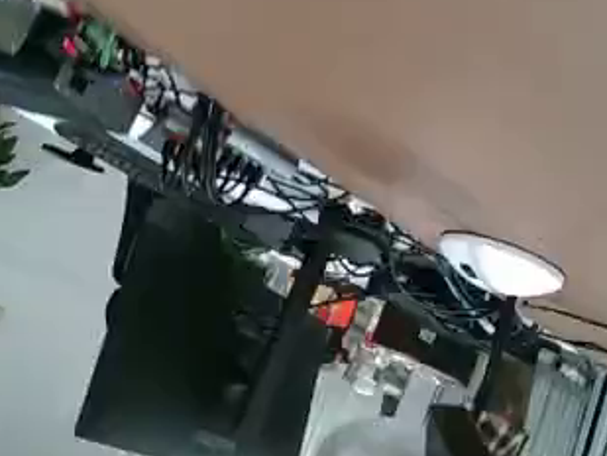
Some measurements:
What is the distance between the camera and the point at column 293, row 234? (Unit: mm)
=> about 1211 mm
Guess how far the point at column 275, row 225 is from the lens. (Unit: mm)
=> about 1220 mm
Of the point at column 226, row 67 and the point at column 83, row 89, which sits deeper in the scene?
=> the point at column 83, row 89
